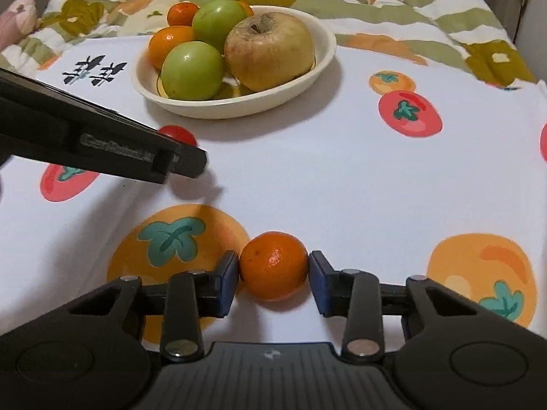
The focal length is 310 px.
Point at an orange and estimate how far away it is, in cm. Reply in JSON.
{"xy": [274, 259], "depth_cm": 13.2}
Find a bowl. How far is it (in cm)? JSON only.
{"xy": [240, 104], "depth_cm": 21.7}
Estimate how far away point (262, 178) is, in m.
0.214
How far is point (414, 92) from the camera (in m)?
0.260
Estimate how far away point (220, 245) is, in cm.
18.6
